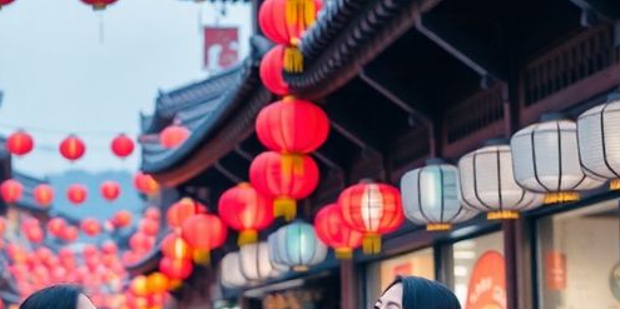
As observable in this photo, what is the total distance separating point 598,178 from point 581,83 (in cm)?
185

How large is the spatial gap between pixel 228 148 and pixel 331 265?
8.25ft

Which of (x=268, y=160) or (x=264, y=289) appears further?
(x=264, y=289)

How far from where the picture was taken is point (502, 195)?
10.9 m

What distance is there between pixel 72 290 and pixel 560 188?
574cm

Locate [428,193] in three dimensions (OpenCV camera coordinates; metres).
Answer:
(1.01, 0.33, 12.01)

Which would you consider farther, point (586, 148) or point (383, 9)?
point (383, 9)

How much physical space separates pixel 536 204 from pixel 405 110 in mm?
4691

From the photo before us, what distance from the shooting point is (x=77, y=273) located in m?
48.8

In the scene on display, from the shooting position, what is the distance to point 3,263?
1743 inches

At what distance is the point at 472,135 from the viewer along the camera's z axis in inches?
516

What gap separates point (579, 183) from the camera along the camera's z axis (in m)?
9.34

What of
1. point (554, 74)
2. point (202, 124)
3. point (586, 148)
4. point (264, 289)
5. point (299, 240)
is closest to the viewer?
point (586, 148)

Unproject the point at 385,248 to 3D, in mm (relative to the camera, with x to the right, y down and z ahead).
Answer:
(860, 1077, 16201)

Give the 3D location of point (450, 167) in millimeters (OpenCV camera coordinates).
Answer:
(1189, 108, 12052)

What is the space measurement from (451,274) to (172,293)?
23451 mm

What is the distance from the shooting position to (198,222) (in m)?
20.3

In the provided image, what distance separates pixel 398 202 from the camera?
14.1 metres

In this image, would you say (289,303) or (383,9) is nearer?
(383,9)

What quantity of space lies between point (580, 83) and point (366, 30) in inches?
90.0

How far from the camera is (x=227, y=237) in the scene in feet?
90.3

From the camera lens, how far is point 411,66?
1405 cm

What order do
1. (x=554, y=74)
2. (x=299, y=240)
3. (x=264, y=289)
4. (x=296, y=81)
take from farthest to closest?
1. (x=264, y=289)
2. (x=299, y=240)
3. (x=296, y=81)
4. (x=554, y=74)
